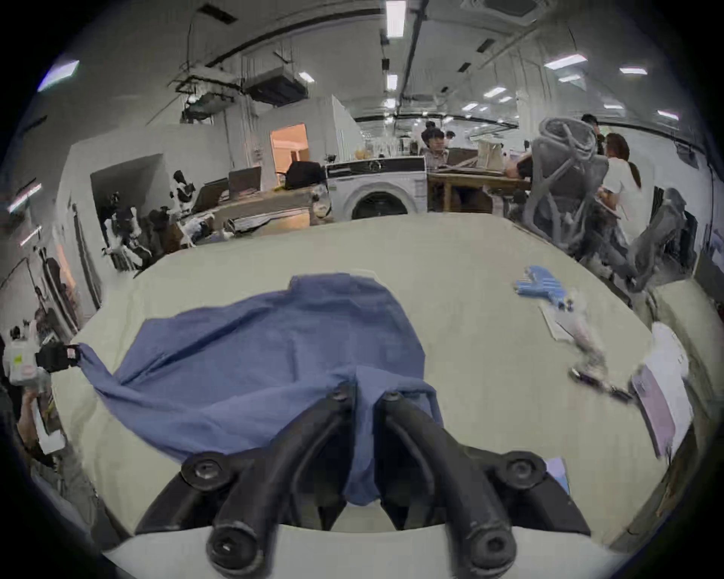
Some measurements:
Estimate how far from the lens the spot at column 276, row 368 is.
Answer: 0.268 m.
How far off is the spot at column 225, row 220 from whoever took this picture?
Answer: 1.183 m.
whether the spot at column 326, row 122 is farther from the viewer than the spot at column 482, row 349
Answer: Yes.
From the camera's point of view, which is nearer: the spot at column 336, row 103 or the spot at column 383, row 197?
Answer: The spot at column 383, row 197.
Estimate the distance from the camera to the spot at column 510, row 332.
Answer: 0.275 m.
